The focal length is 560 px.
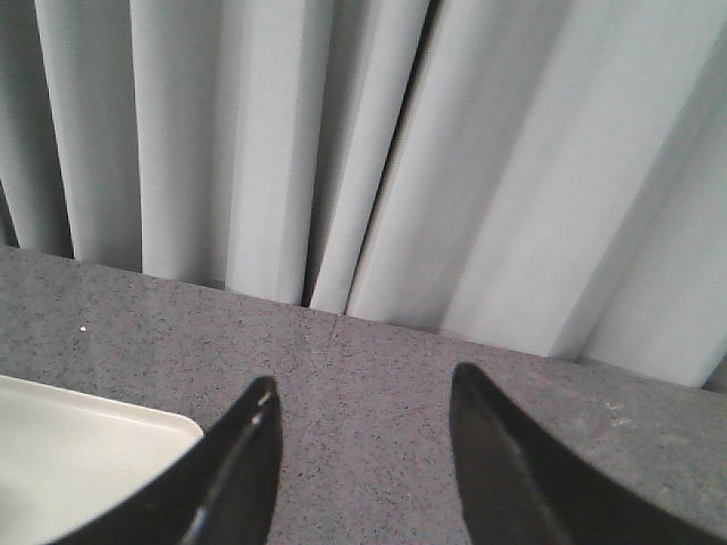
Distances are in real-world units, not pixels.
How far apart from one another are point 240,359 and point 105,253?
0.240 meters

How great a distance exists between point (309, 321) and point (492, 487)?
0.547 m

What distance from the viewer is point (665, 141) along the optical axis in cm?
48.5

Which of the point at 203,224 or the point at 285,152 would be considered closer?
the point at 285,152

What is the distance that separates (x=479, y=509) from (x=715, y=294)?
0.599 metres

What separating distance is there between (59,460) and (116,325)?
0.161 meters

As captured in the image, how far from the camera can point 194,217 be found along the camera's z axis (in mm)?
625

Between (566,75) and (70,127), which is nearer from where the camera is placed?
(566,75)

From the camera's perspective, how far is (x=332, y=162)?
0.579 m

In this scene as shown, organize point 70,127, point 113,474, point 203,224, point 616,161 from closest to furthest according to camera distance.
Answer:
point 113,474
point 616,161
point 70,127
point 203,224

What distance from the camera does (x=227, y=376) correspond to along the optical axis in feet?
1.786

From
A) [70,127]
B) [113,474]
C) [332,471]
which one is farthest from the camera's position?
[70,127]

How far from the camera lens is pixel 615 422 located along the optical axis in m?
0.573

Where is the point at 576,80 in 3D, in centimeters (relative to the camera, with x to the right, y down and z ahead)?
(19.3, -16.0, 50.2)

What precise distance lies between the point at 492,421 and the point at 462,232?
1.742 ft

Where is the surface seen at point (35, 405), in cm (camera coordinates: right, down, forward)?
(-27.6, 12.5, 48.1)

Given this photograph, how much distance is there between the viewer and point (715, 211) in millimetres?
550

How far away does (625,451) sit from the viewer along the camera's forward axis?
54.6 cm

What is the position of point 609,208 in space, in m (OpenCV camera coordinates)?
(0.236, -0.048, 0.532)

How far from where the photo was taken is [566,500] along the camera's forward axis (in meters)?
0.068

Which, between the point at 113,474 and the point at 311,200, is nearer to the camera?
the point at 113,474

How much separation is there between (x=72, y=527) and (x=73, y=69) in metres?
0.402

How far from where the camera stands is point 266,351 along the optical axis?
0.579 metres
